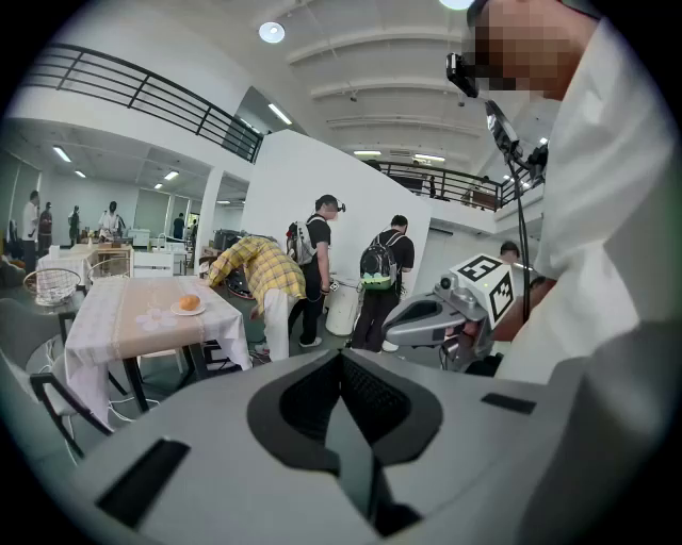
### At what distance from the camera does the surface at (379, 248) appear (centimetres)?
145.3

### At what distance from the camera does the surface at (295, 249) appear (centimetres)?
142.4

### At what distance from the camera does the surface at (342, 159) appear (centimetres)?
244.7

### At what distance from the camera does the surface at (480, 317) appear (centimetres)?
15.4

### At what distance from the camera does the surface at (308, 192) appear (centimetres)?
270.4

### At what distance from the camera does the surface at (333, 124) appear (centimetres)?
494.4

